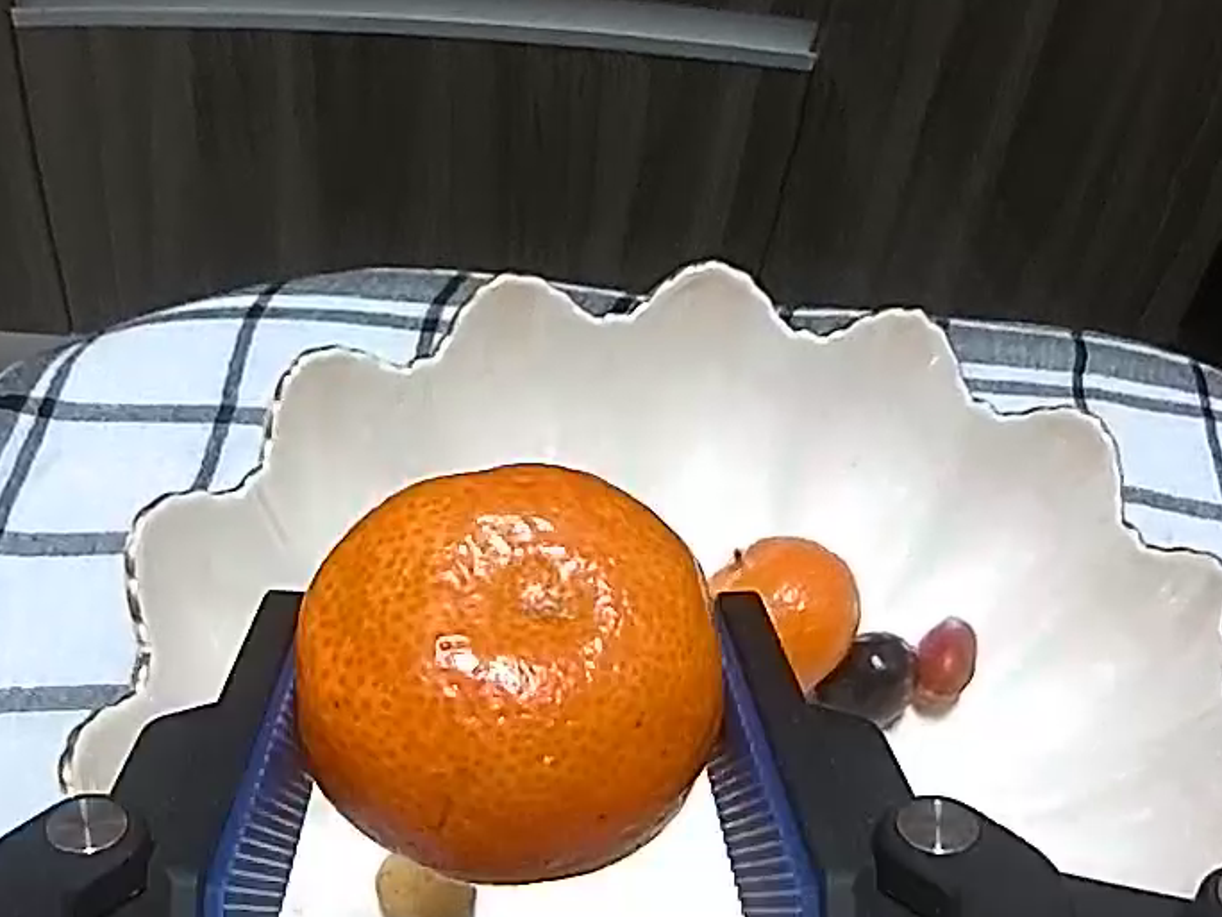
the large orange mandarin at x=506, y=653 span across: 4.0 cm.
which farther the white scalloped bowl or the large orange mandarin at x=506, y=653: The white scalloped bowl.
